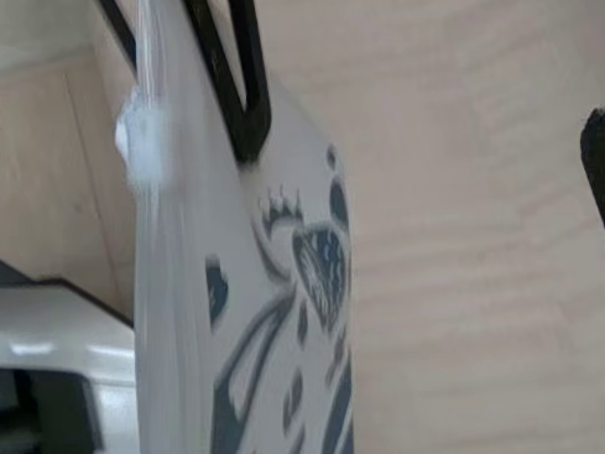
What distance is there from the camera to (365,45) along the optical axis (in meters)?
0.31

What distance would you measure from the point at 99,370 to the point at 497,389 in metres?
0.58

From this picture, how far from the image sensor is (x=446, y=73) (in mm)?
310

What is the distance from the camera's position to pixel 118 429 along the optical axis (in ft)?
2.57

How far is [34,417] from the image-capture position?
2.699 ft

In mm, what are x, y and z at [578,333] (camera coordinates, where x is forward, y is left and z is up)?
(289, -94, -35)

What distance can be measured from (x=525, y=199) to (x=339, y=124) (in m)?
0.07

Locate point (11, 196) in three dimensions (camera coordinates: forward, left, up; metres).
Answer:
(1.121, 0.424, 0.046)

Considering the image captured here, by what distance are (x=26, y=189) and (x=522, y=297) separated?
96.2 cm

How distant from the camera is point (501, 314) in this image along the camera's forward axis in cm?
29.0

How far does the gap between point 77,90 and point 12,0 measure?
7.93 inches

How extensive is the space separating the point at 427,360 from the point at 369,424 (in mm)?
30

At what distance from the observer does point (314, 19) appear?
312mm

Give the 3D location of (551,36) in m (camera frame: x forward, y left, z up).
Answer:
(0.315, -0.096, 0.076)

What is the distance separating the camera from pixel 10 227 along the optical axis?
1.11 metres

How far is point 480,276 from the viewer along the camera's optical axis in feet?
0.96

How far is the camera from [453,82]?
1.013 feet
